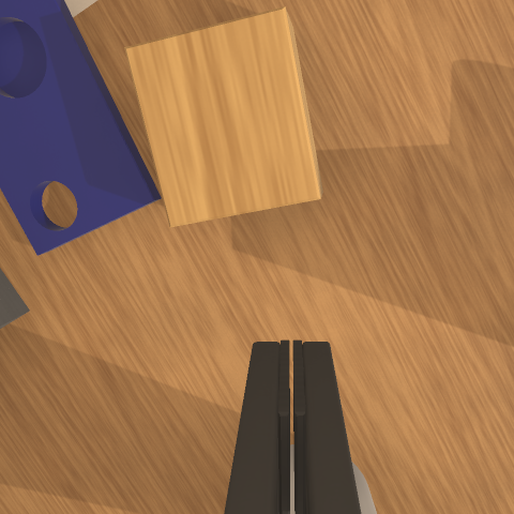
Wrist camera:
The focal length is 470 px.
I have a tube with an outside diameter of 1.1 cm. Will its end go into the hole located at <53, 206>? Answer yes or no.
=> Yes
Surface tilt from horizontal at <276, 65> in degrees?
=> 0
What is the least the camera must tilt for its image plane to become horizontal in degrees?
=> 16
